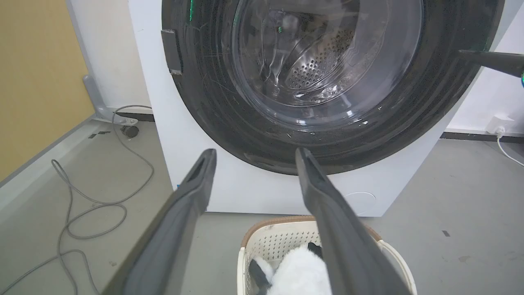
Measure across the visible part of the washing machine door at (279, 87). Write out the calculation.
Real size ≈ 48.1 cm
Edges: (177, 87), (467, 87)
Size in the image = 467 - 177 = 290 px
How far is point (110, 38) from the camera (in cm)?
78.7
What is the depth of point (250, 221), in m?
0.60
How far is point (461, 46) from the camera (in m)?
0.28
